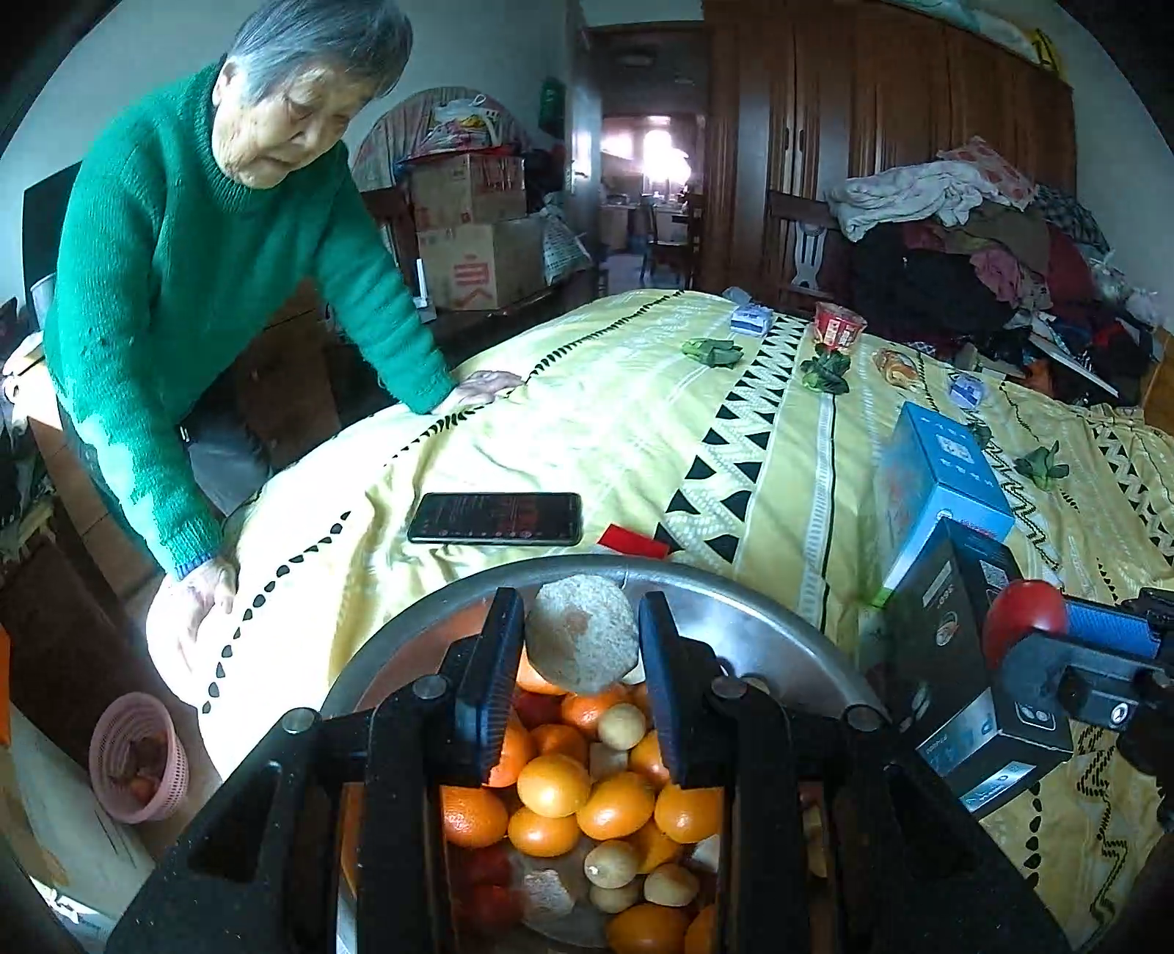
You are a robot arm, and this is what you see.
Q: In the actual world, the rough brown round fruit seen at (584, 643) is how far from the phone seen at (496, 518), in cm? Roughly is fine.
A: approx. 32 cm
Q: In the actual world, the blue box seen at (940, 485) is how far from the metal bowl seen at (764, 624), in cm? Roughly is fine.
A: approx. 17 cm
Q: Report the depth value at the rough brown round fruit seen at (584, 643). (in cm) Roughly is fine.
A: approx. 11 cm
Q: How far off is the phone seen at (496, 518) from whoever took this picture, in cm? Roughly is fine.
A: approx. 42 cm
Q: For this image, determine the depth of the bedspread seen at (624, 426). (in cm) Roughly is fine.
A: approx. 58 cm
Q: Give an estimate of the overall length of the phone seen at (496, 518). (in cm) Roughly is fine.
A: approx. 17 cm
